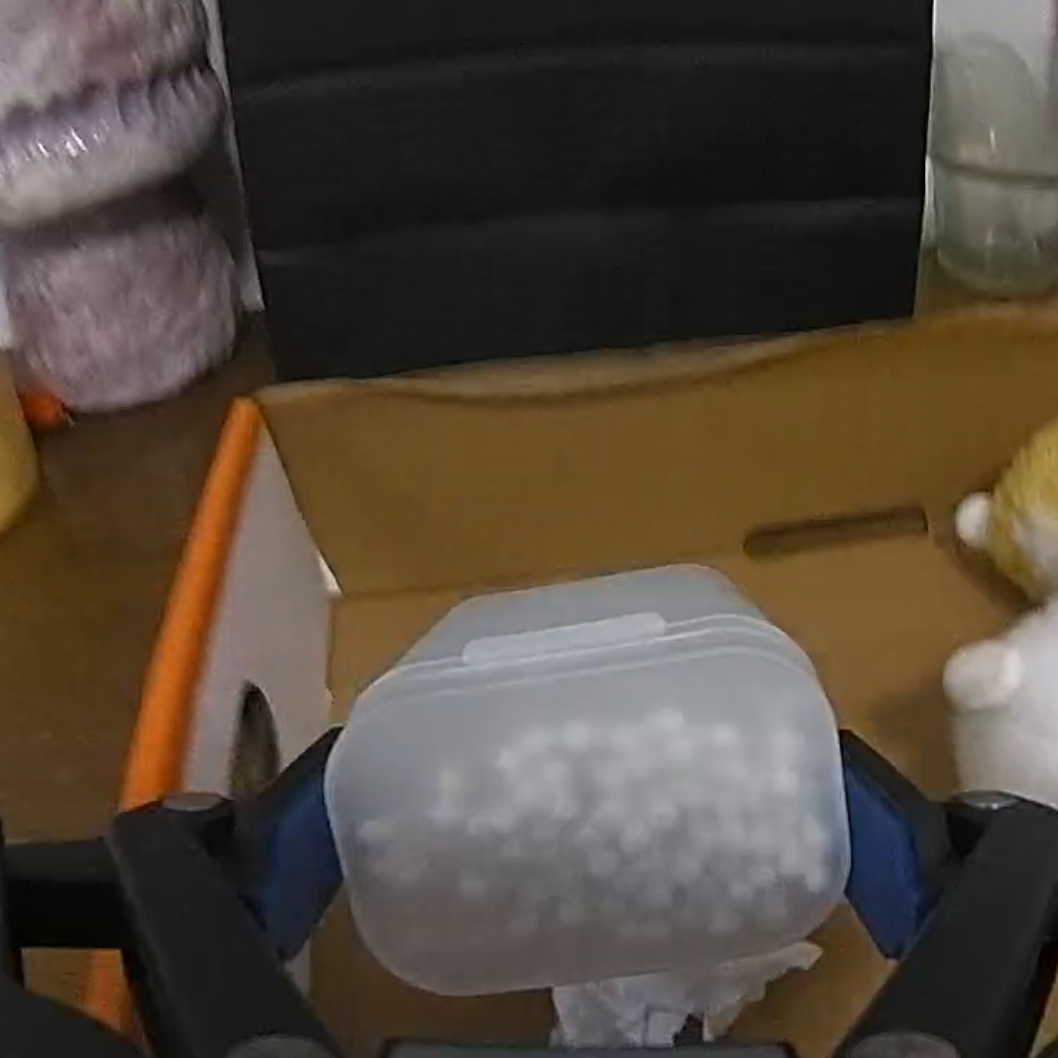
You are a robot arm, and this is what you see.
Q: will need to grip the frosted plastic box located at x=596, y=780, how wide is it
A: 61 millimeters, roughly.
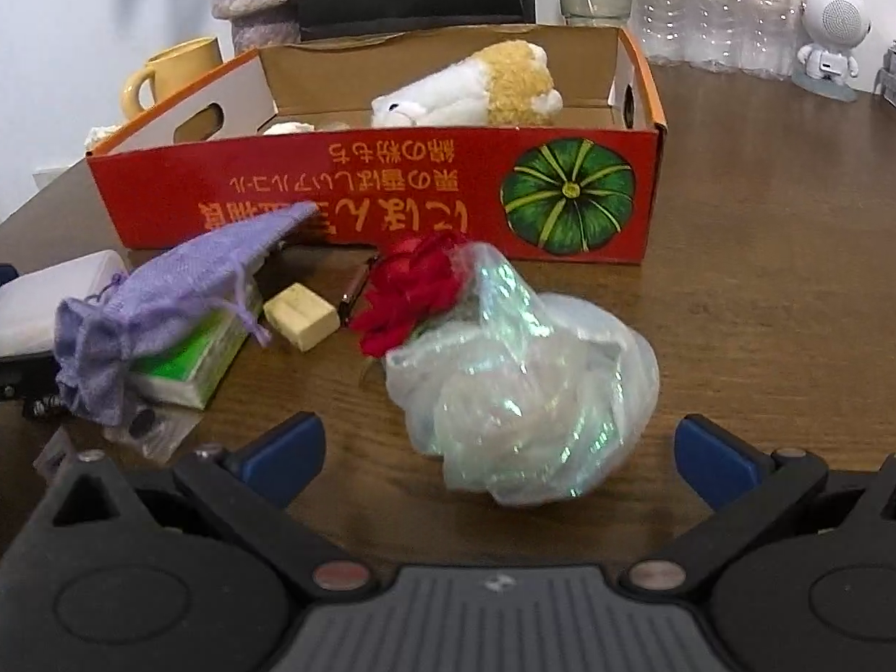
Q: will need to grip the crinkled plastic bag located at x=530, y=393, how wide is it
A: 66 millimeters, roughly.
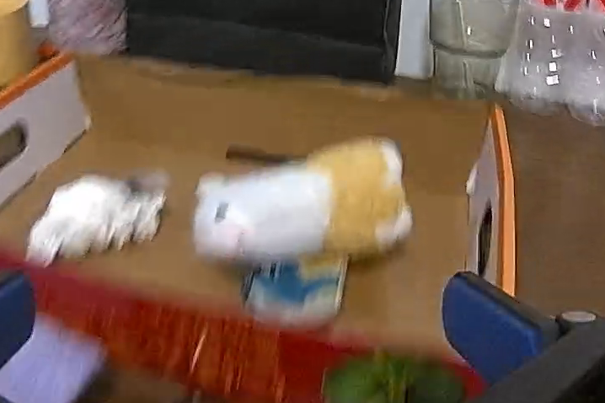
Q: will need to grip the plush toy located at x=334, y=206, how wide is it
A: 56 millimeters, roughly.
